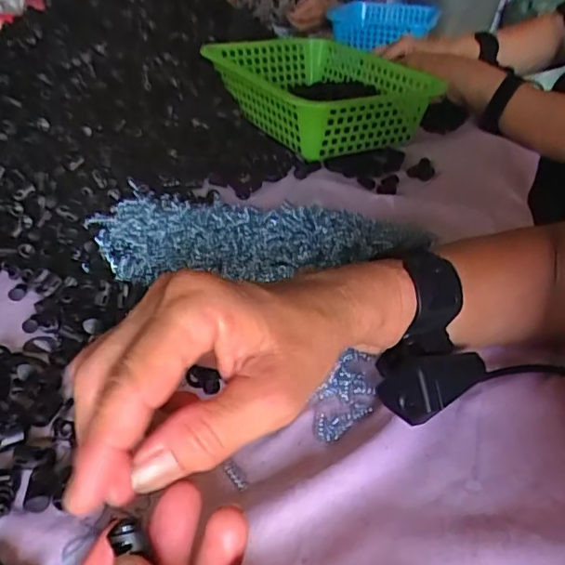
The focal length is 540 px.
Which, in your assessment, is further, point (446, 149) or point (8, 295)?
point (446, 149)

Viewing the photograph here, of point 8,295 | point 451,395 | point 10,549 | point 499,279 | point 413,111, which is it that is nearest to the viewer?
point 10,549

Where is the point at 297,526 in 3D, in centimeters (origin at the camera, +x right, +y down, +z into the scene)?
(0.8, 12.1, 27.0)

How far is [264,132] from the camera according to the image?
26.82 inches

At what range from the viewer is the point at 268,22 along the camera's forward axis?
1265mm

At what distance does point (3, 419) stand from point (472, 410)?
0.28 metres

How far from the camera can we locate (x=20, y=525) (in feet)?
0.87

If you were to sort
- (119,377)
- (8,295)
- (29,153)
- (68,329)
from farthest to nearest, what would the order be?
1. (29,153)
2. (8,295)
3. (68,329)
4. (119,377)

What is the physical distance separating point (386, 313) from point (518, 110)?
1.675 feet

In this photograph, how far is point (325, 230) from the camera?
449 mm

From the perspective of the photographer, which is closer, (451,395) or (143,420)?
(143,420)

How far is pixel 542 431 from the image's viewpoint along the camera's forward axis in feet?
1.07

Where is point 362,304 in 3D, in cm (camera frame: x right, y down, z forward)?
(3.9, 1.1, 26.6)

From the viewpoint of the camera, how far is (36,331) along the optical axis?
1.247ft

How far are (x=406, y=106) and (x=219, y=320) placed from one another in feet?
1.64

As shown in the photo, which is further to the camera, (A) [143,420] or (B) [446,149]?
(B) [446,149]

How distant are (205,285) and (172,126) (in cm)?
46.3

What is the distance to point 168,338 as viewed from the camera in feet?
0.66

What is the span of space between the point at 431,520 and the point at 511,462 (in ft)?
0.22

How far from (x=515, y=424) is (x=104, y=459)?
25.0 centimetres

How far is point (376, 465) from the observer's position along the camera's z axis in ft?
0.97

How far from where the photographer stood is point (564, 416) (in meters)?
0.34

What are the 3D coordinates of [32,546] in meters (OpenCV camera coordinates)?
(-0.117, 0.124, 0.255)
